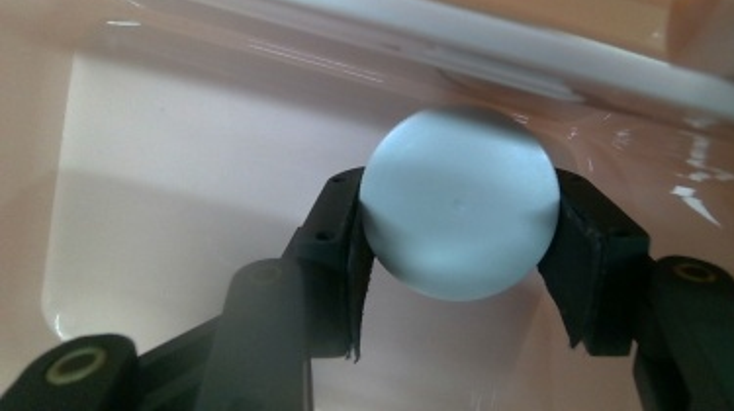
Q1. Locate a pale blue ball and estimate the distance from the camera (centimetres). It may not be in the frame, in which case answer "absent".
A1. (457, 204), 8.4 centimetres

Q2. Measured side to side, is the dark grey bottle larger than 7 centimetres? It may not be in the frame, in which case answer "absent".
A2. absent

